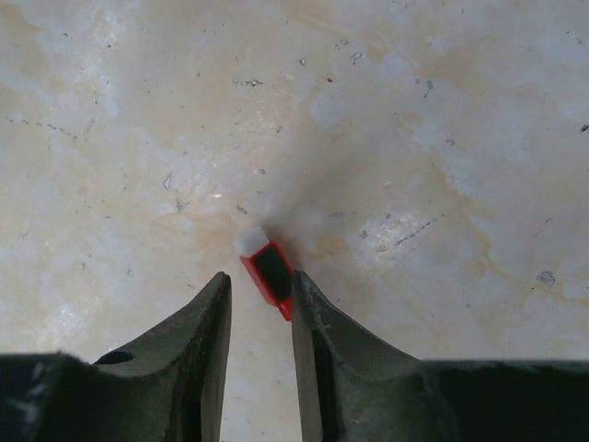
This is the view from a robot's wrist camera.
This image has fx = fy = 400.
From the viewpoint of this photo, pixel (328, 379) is 6 centimeters away.
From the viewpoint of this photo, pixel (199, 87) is 15 centimeters away.
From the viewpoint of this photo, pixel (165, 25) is 15 centimeters away.
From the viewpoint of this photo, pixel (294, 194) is 16 centimeters away.
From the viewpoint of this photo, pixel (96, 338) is 19 centimeters away.
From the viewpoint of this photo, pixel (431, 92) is 15 centimeters away.
